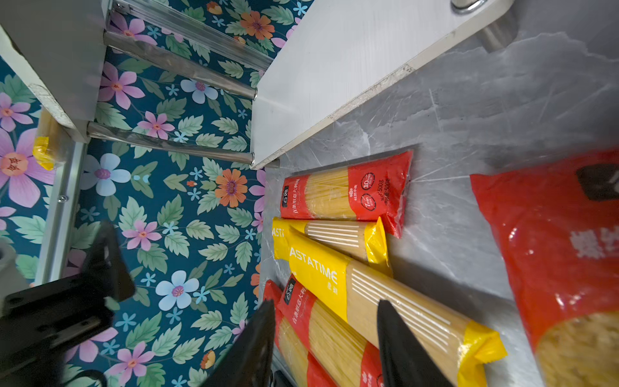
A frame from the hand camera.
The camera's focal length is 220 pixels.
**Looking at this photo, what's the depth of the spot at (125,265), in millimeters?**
233 mm

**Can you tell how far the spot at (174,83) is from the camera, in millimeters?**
566 mm

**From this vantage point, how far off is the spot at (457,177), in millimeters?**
212 mm

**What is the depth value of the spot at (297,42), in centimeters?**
37.8 cm

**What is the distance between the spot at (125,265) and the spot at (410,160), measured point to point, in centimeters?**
32.6 cm

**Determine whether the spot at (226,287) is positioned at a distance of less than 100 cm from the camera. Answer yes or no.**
Yes

